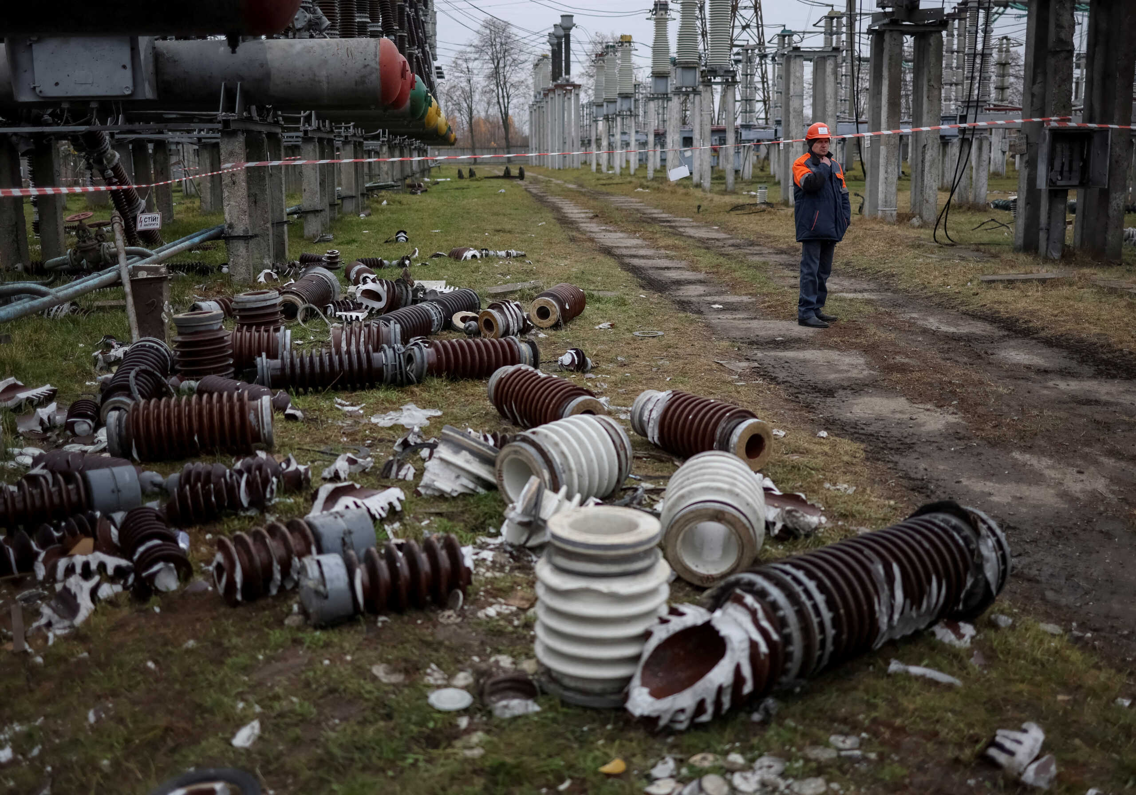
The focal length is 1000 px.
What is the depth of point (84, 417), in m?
6.41
